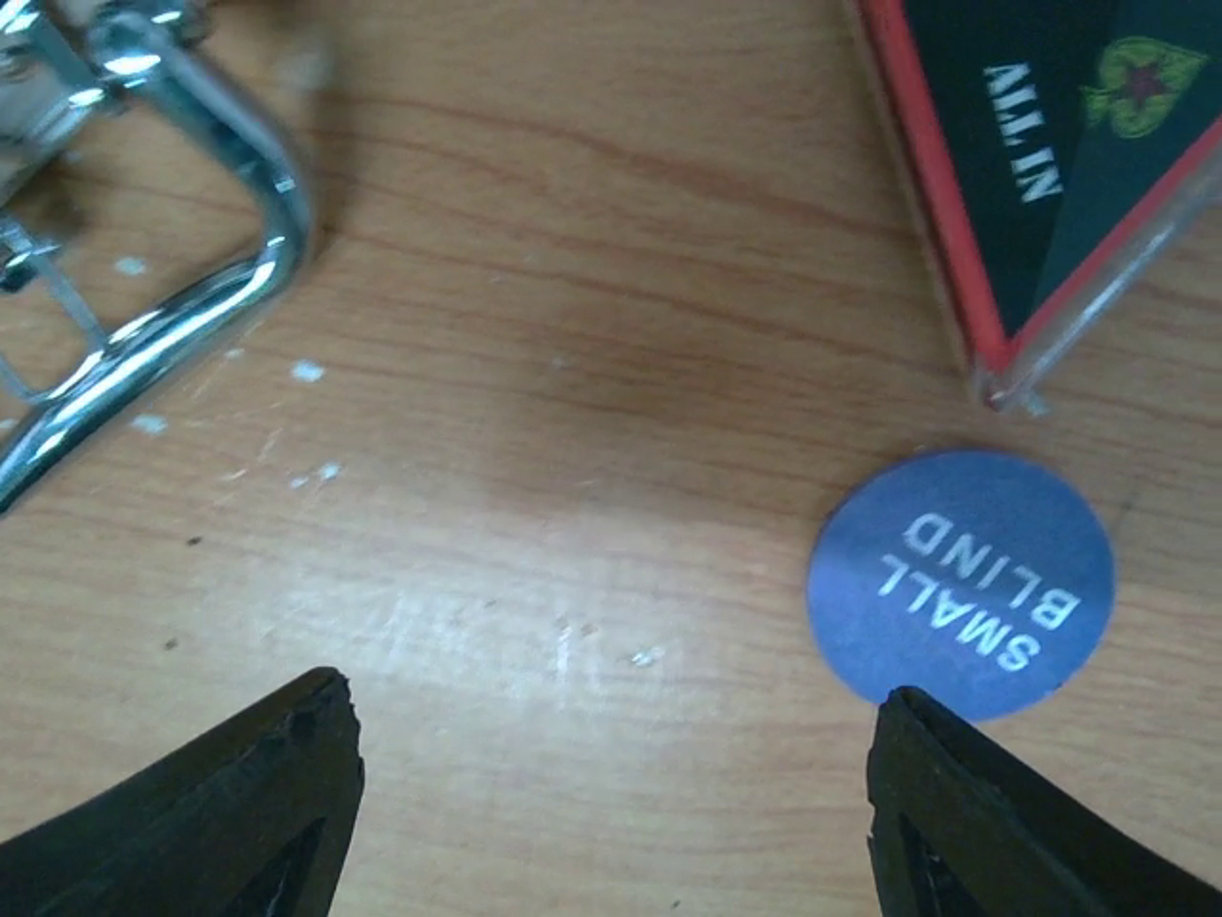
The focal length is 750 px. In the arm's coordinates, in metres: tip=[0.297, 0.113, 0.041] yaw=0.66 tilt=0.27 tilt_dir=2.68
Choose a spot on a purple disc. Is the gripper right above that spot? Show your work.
Purple disc: pixel (961, 583)
Going straight down, the gripper lands at: (646, 597)
Error right in the picture ≈ 0.051 m
Error up in the picture ≈ 0.006 m
Picture right, in the arm's axes = (cos(yaw), sin(yaw)) = (cos(0.66), sin(0.66)) = (0.790, 0.613)
Picture up, in the arm's axes = (-sin(yaw), cos(yaw)) = (-0.613, 0.790)
Move = error right × picture right + error up × picture up = 0.051 × (0.790, 0.613) + 0.006 × (-0.613, 0.790) = (0.037, 0.036) m
Goal = tip + move = (0.297, 0.113) + (0.037, 0.036) = (0.334, 0.149) m
Distance to move = √(0.037² + 0.036²) = 0.052 m
Lined up (within 0.02 m)? 0.052 ≥ 0.02, so no
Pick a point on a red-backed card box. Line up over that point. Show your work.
Red-backed card box: pixel (1058, 123)
Going straight down, the gripper lands at: (646, 597)
Error right in the picture ≈ 0.056 m
Error up in the picture ≈ 0.073 m
Picture right, in the arm's axes = (cos(yaw), sin(yaw)) = (cos(0.66), sin(0.66)) = (0.790, 0.613)
Picture up, in the arm's axes = (-sin(yaw), cos(yaw)) = (-0.613, 0.790)
Move = error right × picture right + error up × picture up = 0.056 × (0.790, 0.613) + 0.073 × (-0.613, 0.790) = (-0.001, 0.092) m
Goal = tip + move = (0.297, 0.113) + (-0.001, 0.092) = (0.296, 0.205) m
Distance to move = √((-0.001)² + 0.092²) = 0.092 m
Lined up before moving (within 0.02 m)? 0.092 ≥ 0.02, so no
